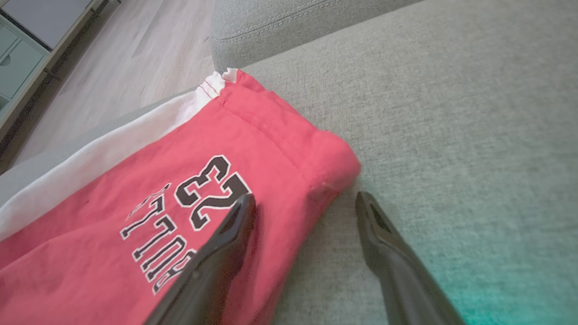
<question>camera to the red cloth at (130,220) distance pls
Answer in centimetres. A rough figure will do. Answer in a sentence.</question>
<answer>The depth is 13 cm.</answer>
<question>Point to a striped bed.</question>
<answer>I can't spot any striped bed.</answer>
